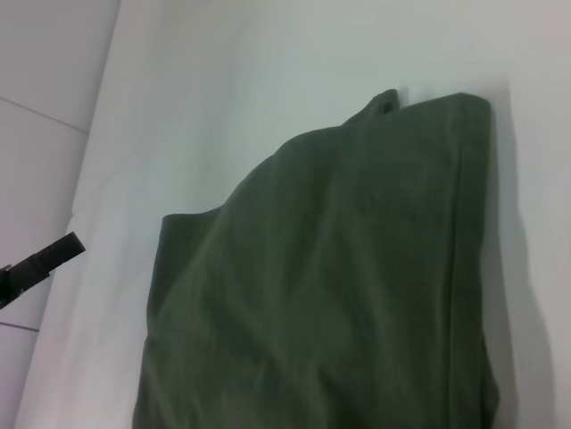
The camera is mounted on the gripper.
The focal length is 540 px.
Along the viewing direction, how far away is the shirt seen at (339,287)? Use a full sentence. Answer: The camera is separated from the shirt seen at (339,287) by 23.7 cm.
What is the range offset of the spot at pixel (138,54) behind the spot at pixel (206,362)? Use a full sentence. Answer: The spot at pixel (138,54) is farther from the camera than the spot at pixel (206,362) by 60.5 cm.
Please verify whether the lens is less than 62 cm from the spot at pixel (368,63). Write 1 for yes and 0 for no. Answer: 1
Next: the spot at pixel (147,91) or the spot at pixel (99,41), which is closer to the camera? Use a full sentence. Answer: Between the spot at pixel (147,91) and the spot at pixel (99,41), the one more in the foreground is the spot at pixel (147,91).
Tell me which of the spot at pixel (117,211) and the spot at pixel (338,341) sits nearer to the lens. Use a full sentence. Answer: Of the spot at pixel (117,211) and the spot at pixel (338,341), the camera is closer to the spot at pixel (338,341).
